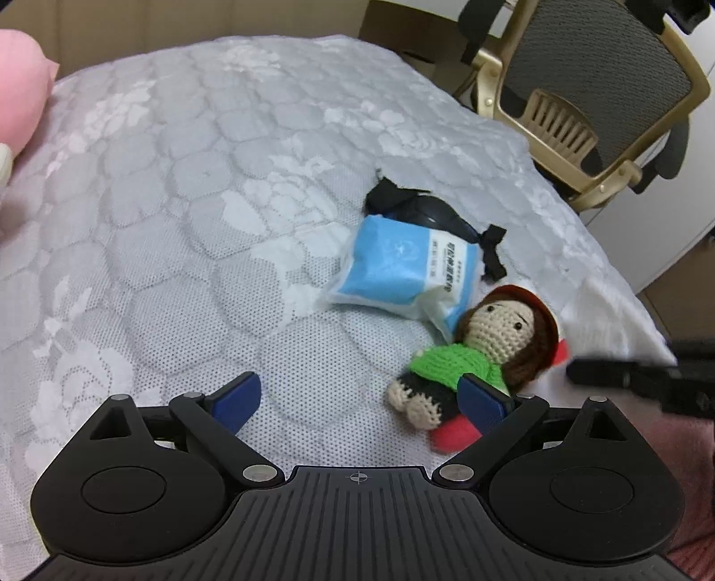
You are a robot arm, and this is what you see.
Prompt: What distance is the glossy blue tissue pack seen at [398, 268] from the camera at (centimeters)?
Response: The glossy blue tissue pack seen at [398, 268] appears at a camera distance of 23.0 cm.

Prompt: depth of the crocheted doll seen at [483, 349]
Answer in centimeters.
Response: The estimated depth of the crocheted doll seen at [483, 349] from the camera is 21.7 cm.

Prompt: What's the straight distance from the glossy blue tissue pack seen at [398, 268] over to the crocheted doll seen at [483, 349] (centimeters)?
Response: Going straight from the glossy blue tissue pack seen at [398, 268] to the crocheted doll seen at [483, 349] covers 8.1 cm.

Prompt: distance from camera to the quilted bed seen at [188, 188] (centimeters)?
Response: Along the camera's viewing axis, the quilted bed seen at [188, 188] is 27.1 cm out.

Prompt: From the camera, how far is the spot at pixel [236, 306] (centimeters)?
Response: The distance from the camera to the spot at pixel [236, 306] is 22.9 cm.

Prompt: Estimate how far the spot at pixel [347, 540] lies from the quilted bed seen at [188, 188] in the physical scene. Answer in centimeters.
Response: Measured point to point, the quilted bed seen at [188, 188] and the spot at pixel [347, 540] are 30.9 cm apart.

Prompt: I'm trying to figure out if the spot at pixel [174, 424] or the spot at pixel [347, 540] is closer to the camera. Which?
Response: Looking at the spot at pixel [174, 424] and the spot at pixel [347, 540], the camera sits closer to the spot at pixel [347, 540].

